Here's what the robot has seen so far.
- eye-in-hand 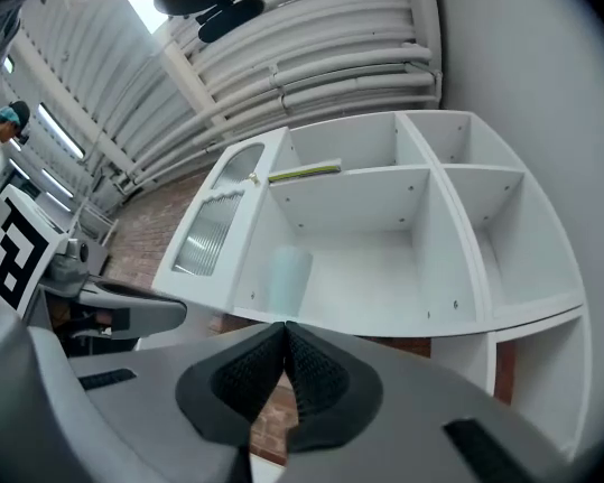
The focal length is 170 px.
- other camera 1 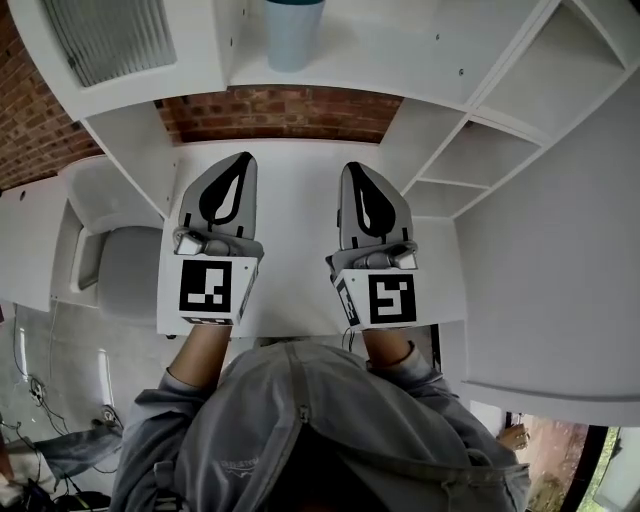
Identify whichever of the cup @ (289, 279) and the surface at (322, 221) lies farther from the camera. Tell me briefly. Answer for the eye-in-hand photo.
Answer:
That would be the surface at (322, 221).
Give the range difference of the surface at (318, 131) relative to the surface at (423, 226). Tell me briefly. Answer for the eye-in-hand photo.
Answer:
My estimate is 17.4 centimeters.
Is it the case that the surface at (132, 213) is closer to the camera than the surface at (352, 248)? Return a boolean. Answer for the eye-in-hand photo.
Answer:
False
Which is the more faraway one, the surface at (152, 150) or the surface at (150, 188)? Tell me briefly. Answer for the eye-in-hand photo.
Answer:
Farther: the surface at (150, 188)
